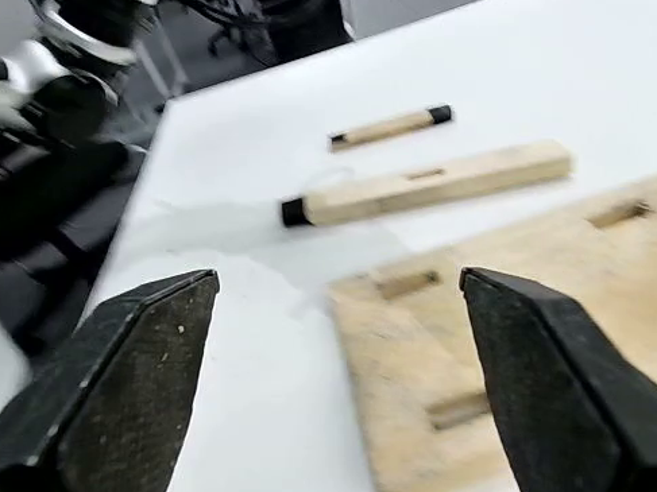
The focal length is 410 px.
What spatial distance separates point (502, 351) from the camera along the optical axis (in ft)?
0.261

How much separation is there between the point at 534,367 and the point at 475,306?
2.8cm

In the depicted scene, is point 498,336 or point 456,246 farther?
point 456,246

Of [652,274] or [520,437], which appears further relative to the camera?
[652,274]

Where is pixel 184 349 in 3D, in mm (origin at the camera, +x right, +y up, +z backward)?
(-29, -21, -84)

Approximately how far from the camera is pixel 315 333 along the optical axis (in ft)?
0.913

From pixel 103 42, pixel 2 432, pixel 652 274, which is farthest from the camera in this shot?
pixel 103 42

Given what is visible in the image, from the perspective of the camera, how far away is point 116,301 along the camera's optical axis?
74 millimetres

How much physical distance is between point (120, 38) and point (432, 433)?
352 mm

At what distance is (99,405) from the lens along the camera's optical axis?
5.7cm

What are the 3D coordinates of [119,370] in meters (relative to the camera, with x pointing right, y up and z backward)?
(-0.031, -0.019, -0.062)

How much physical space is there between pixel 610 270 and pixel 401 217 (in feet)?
0.508

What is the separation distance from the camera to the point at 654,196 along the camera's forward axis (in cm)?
26.1

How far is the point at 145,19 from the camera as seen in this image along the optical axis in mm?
328

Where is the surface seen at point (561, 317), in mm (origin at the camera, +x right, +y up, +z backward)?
(38, -12, -65)

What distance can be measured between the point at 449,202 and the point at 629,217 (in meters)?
0.124

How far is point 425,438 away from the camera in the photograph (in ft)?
0.627

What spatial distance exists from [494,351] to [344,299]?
0.610ft

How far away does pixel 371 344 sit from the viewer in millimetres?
237

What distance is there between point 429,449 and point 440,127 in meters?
0.333

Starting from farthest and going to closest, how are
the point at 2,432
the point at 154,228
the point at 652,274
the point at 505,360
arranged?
the point at 154,228, the point at 652,274, the point at 505,360, the point at 2,432

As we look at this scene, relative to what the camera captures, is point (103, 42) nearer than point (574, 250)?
No

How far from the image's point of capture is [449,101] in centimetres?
45.9
